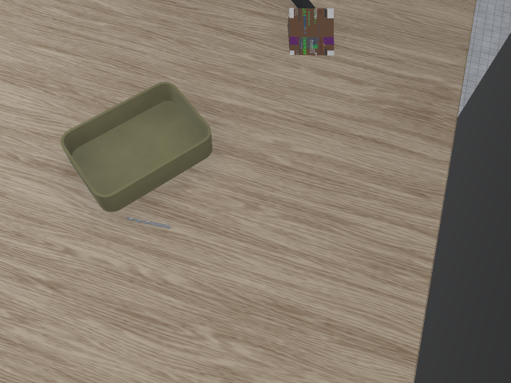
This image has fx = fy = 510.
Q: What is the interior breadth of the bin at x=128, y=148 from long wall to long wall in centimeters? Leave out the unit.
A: 10.1
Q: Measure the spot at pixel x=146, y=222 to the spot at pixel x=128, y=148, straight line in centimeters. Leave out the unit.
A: 10.5
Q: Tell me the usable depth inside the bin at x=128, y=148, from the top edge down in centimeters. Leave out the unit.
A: 3.4
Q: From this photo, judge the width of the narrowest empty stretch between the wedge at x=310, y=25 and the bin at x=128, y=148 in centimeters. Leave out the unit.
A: 17.4
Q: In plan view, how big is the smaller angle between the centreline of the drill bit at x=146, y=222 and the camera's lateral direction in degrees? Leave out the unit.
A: 12
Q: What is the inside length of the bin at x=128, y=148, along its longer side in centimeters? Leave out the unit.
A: 15.0
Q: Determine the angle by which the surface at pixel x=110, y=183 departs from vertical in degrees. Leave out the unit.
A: 90
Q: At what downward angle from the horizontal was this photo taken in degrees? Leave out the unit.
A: 62
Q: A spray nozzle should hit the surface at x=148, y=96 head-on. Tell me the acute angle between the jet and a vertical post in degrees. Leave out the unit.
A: 89
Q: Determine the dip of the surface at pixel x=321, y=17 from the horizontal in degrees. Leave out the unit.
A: 29
